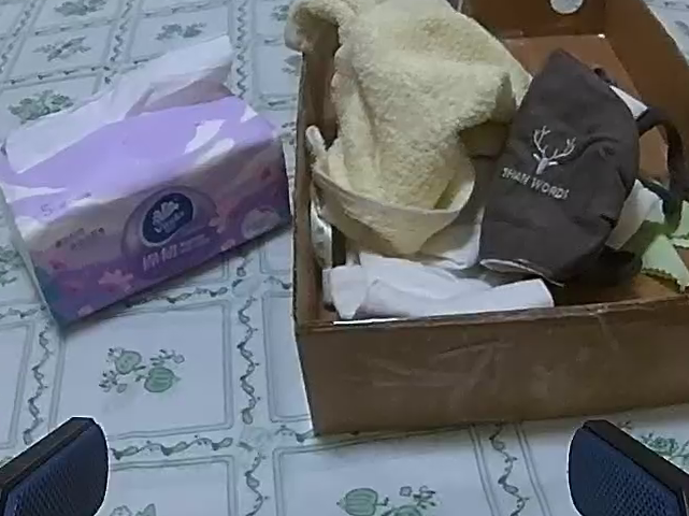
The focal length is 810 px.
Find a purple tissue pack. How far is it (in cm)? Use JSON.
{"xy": [138, 210], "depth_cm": 36.9}
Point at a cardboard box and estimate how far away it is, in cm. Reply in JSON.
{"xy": [568, 355], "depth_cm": 29.8}
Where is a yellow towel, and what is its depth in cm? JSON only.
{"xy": [417, 108], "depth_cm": 35.5}
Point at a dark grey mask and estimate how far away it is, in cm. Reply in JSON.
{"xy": [557, 172], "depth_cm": 35.3}
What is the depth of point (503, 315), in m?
0.288
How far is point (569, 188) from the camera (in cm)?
34.6
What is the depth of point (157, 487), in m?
0.318
